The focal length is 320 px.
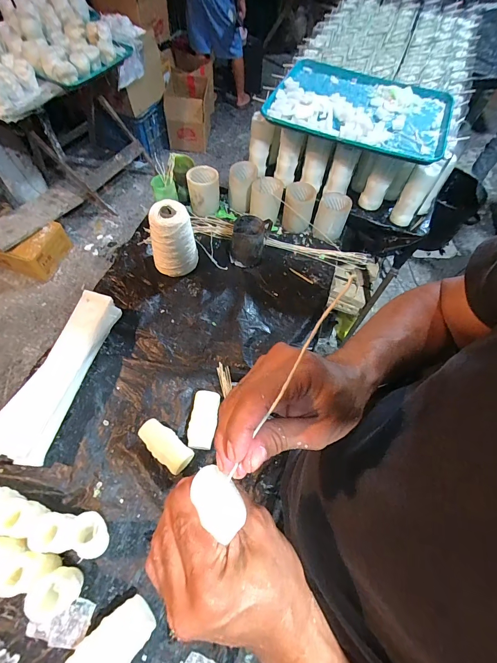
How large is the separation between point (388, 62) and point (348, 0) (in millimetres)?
610

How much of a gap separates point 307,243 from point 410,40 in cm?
82.6

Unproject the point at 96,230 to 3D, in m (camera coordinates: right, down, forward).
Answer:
(-1.017, -0.673, 2.127)

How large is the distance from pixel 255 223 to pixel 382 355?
0.672m

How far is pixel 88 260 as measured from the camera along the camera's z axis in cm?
195.6

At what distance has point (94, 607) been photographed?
1.778ft

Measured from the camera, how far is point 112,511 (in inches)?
24.34

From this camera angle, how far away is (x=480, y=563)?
0.178 m

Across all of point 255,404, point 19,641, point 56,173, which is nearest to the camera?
point 255,404

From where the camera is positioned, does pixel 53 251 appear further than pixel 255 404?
Yes

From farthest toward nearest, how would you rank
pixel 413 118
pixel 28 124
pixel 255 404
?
pixel 28 124, pixel 413 118, pixel 255 404

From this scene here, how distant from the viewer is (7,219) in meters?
1.838

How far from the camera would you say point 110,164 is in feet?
6.977

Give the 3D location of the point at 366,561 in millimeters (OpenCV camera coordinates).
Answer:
(90, 176, 243)

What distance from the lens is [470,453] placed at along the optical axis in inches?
8.25

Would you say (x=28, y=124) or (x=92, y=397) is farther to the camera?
(x=28, y=124)

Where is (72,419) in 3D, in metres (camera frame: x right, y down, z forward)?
(-0.383, 0.191, 0.695)

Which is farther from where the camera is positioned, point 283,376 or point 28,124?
point 28,124

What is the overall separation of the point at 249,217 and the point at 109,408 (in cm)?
59.6

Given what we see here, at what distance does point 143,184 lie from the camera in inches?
93.65

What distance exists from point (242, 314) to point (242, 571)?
0.662m

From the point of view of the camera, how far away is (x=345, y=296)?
1303 millimetres

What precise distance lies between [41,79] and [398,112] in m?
1.719
